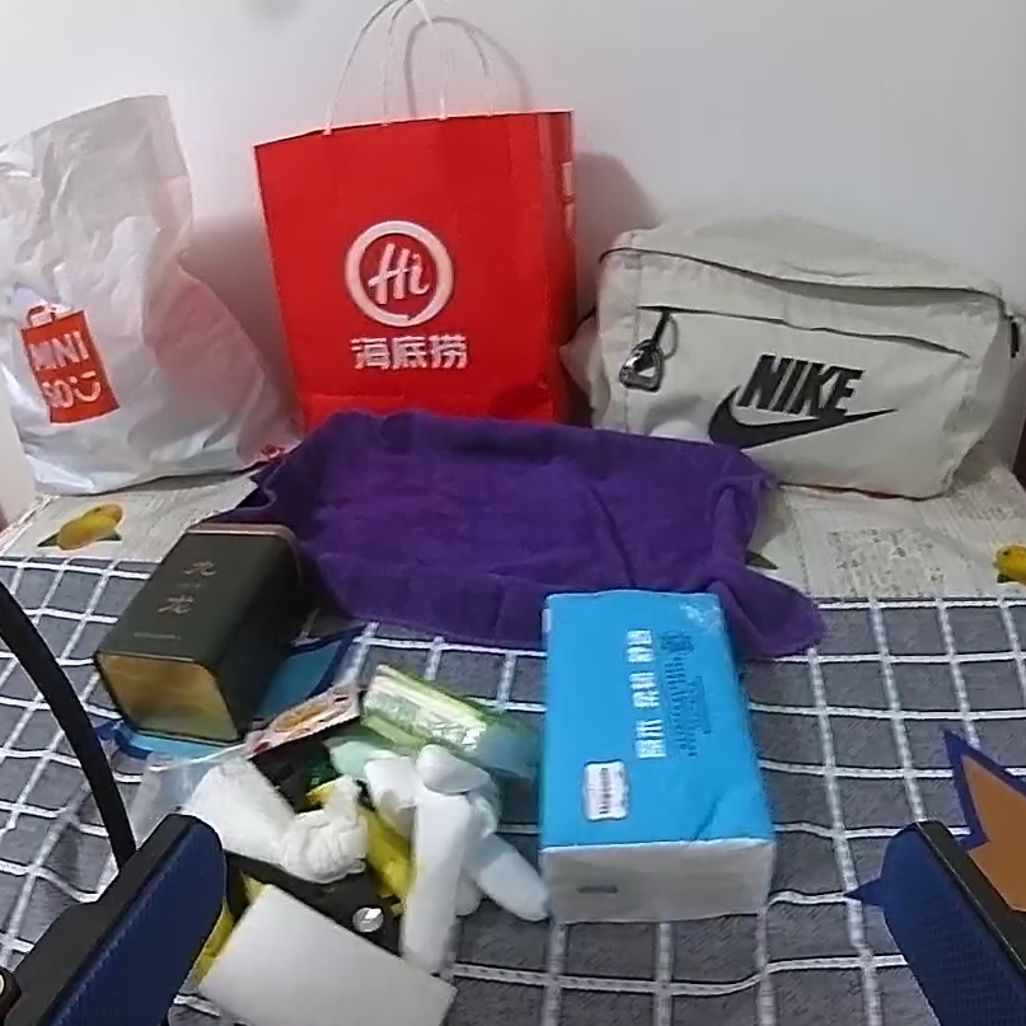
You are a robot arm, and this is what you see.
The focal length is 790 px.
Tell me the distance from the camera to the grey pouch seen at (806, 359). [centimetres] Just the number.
53.5
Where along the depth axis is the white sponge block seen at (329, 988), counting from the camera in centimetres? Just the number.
24.0
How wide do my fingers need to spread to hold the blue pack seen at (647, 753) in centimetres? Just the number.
8.5
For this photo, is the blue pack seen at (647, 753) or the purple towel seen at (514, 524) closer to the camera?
blue pack
